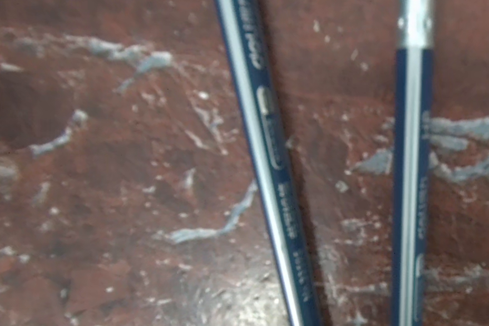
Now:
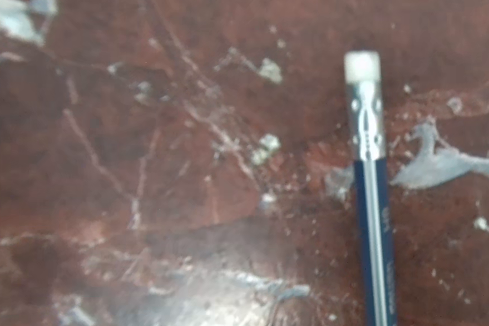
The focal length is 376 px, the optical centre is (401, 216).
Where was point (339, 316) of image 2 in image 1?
[210, 93]
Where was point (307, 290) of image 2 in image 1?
[169, 59]
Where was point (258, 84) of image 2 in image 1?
out of view
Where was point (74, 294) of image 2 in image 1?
out of view
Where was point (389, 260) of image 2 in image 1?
out of view
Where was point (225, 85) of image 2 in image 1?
out of view
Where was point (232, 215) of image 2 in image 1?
out of view
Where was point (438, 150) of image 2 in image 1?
out of view
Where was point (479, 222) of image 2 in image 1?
out of view
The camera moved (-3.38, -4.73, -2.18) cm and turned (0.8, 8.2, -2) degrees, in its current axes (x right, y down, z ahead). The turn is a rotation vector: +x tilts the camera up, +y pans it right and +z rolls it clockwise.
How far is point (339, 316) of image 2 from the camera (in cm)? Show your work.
In image 1: (210, 93)
Lens distortion: small, but non-square pixels can throw off triangulation
Depth ≈ 9.3 cm
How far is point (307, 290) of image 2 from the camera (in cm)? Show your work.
In image 1: (169, 59)
Lens distortion: small, but non-square pixels can throw off triangulation
Depth ≈ 9.1 cm
